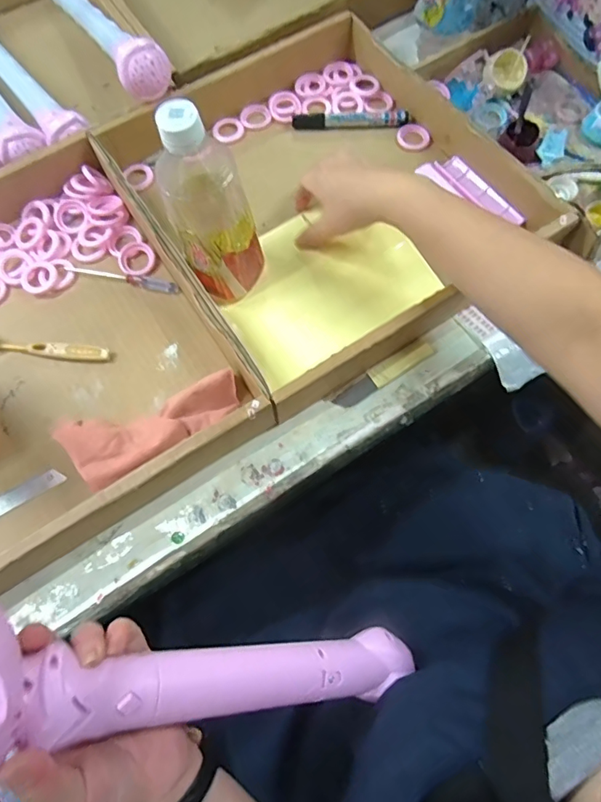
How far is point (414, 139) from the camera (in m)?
0.564
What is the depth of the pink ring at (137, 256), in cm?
51.0
